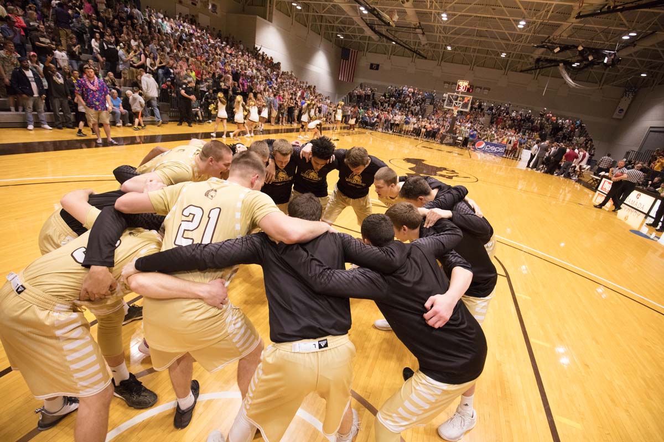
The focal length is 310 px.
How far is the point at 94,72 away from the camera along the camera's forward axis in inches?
354

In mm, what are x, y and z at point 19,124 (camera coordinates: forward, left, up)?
(9242, 9185, 2839)

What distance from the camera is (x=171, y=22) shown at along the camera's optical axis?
16.8 metres

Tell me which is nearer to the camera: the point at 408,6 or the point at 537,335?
the point at 537,335

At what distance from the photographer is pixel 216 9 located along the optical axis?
23.3 m

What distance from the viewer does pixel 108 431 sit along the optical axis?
7.48 ft

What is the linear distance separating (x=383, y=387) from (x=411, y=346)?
1.24 m

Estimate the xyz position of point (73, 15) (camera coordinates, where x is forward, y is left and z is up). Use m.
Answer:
(11.41, 9.39, 7.46)

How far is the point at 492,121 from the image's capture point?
31.8 m

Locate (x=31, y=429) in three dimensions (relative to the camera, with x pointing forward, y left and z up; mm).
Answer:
(2193, 2099, -1458)

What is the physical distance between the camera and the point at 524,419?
2877 mm

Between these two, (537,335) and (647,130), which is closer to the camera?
(537,335)

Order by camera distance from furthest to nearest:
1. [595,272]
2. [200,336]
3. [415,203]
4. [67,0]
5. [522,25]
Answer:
[522,25] → [67,0] → [595,272] → [415,203] → [200,336]

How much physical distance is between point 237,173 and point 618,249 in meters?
9.64

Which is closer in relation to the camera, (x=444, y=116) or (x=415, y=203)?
(x=415, y=203)

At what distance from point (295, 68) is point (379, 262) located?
32.7 meters

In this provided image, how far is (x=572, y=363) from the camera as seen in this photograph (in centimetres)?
370

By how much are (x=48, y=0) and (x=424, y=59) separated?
3296 cm

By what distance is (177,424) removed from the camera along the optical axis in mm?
2342

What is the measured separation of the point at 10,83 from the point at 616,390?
14.1 meters

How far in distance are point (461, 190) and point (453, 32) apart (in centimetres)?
3285

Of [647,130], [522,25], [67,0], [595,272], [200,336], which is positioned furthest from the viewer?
[647,130]

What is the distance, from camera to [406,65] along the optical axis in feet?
117
